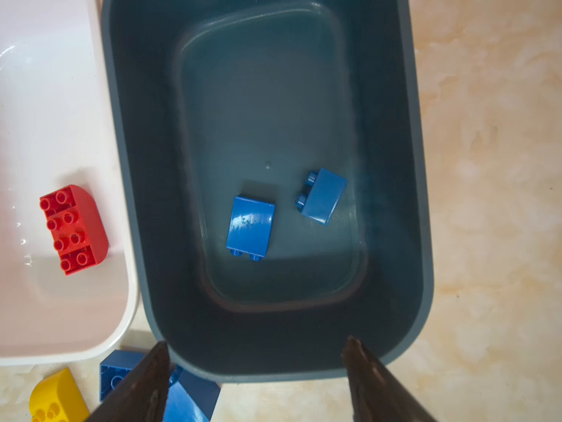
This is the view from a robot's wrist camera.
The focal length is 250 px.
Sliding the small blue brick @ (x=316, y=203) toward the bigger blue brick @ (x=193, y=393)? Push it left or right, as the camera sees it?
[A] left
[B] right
A
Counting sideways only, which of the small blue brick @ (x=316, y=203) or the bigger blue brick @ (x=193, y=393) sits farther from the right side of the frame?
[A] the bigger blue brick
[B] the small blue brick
A
